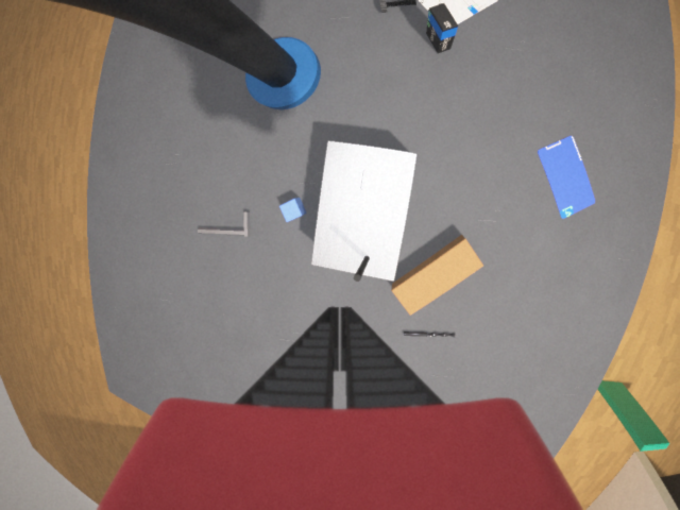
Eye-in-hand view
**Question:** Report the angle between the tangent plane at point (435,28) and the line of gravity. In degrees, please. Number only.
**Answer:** 1

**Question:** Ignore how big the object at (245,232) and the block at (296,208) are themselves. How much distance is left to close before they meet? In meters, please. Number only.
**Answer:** 0.047

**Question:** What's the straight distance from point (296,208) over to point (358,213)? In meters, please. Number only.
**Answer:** 0.086

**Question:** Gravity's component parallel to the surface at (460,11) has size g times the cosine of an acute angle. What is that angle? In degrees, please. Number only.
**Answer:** 90

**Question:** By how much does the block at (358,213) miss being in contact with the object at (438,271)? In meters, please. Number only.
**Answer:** 0.015

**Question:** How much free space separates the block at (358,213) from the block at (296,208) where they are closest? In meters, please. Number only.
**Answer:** 0.029

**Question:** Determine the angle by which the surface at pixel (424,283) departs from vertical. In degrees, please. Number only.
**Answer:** 90

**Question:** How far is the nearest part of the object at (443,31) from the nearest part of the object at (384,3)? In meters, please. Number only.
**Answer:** 0.037

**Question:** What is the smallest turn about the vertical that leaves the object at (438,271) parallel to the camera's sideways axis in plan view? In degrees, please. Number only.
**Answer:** 39

